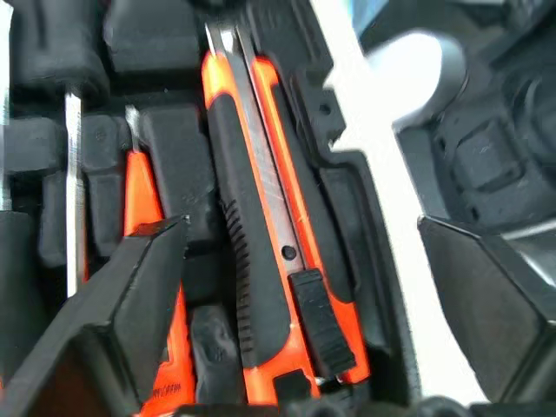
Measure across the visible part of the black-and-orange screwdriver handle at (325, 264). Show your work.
Actual size ≈ 12.5 cm
Edge pixels: (261, 57), (362, 379)
Apparent size = √((362 − 261)² + (379 − 57)²) = 337 px
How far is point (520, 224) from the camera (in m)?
0.299
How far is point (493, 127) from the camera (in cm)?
30.3
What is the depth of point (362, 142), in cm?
16.2
